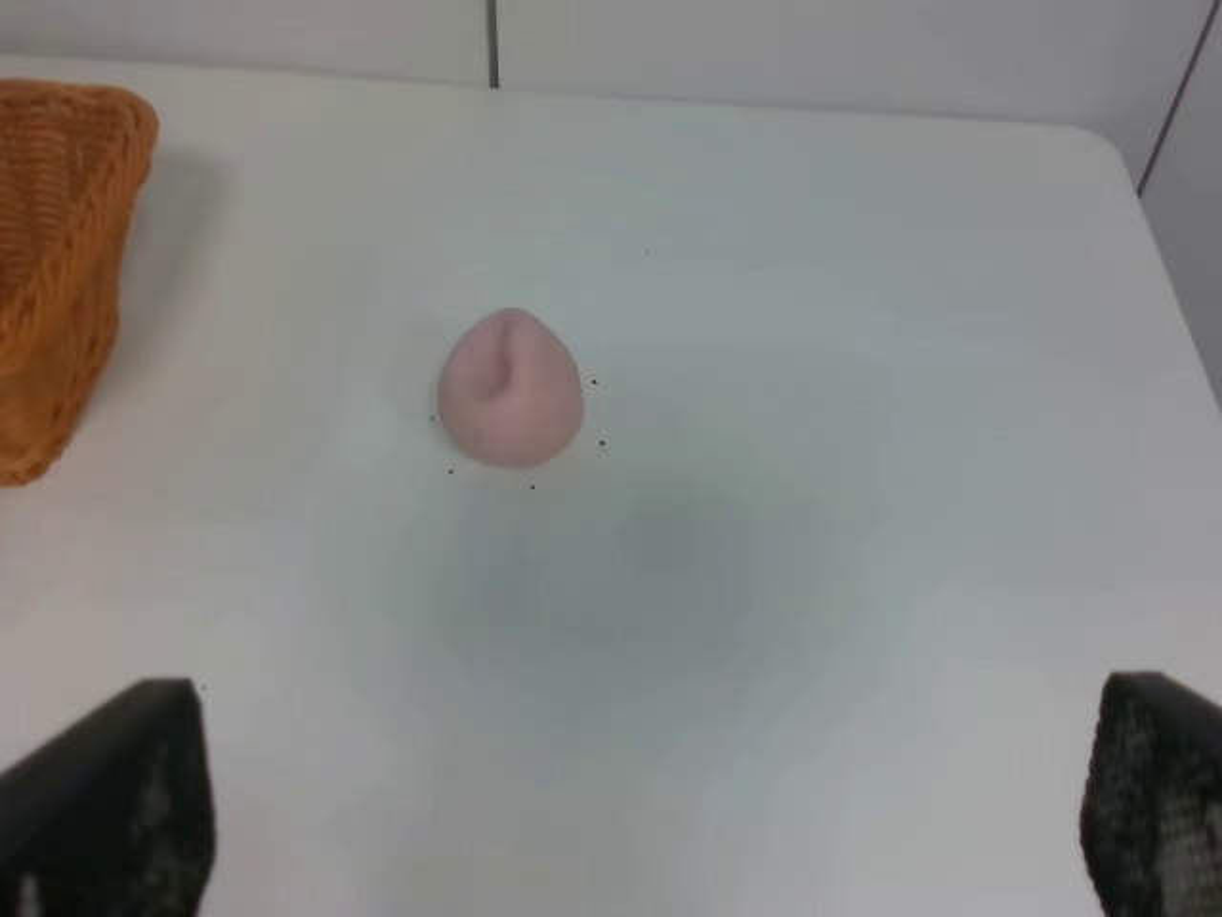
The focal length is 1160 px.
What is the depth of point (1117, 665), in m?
0.439
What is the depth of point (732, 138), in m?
0.661
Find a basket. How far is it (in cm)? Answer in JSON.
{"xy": [58, 268], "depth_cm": 44.3}
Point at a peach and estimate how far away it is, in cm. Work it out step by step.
Position in the image: (510, 388)
Opposite edges: (457, 342), (562, 448)
Span in the image = √((562 - 457)² + (448 - 342)²) = 149 px
Real span ≈ 6.4 cm
Distance from the camera = focal length × real span / span in the image = 1160 × 6.4 / 149 = 49.8 cm
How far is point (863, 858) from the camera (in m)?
0.386
